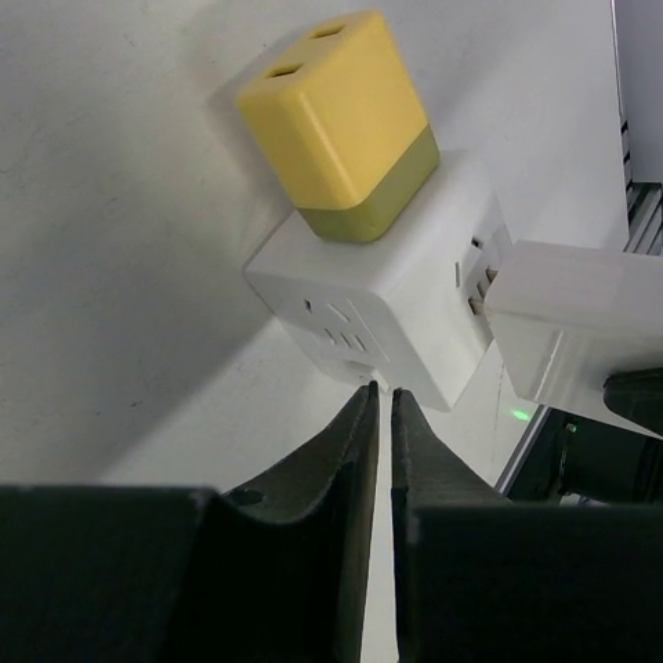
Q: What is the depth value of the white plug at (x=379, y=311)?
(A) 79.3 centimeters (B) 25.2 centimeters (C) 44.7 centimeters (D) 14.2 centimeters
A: D
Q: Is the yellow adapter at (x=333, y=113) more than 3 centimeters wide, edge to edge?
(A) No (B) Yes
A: B
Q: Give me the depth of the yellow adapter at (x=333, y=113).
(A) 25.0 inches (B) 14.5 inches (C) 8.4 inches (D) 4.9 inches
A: D
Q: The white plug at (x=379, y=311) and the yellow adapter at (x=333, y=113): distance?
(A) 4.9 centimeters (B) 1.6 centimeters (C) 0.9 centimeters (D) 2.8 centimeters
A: A
